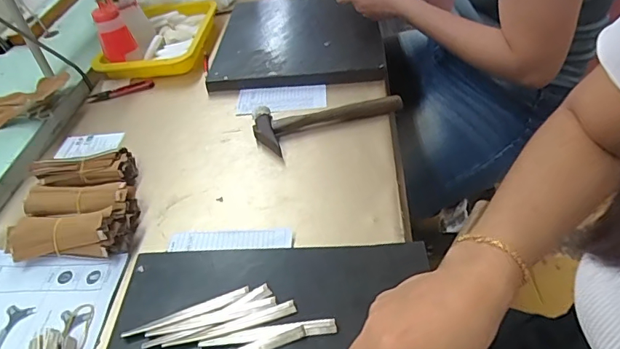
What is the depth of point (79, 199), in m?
0.532
